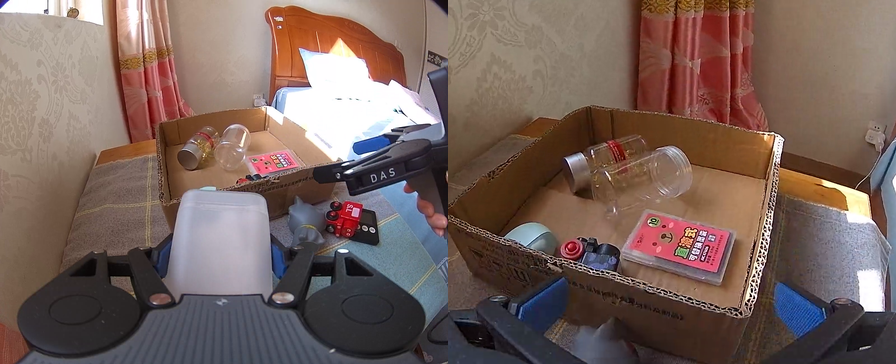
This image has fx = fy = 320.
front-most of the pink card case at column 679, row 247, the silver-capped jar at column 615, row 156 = the pink card case
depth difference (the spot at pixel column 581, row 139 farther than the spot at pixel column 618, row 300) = 23.1 centimetres
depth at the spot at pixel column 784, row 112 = 133.9 centimetres
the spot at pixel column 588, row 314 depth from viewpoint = 21.2 centimetres
